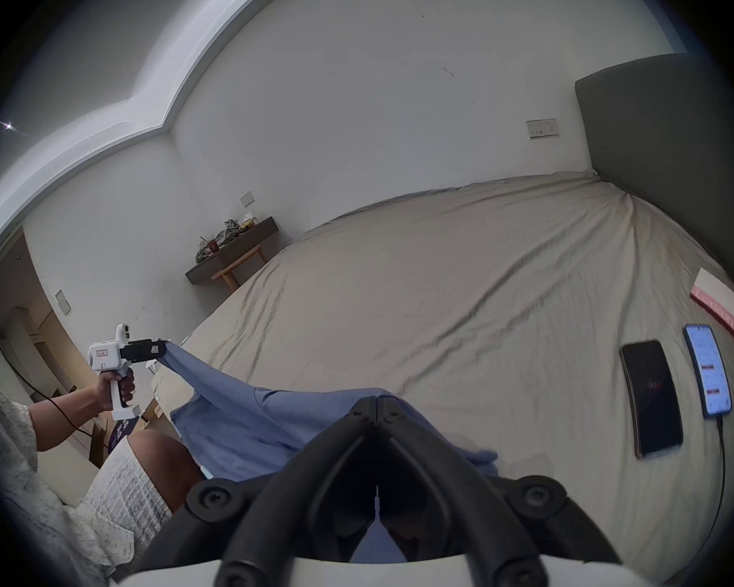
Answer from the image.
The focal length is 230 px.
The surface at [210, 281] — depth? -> 2.12m
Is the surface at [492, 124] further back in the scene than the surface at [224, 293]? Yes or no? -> no
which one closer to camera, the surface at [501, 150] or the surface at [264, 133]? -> the surface at [501, 150]
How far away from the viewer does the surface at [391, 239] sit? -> 0.82m
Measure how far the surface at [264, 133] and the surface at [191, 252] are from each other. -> 1.42m
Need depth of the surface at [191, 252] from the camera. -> 1.96m
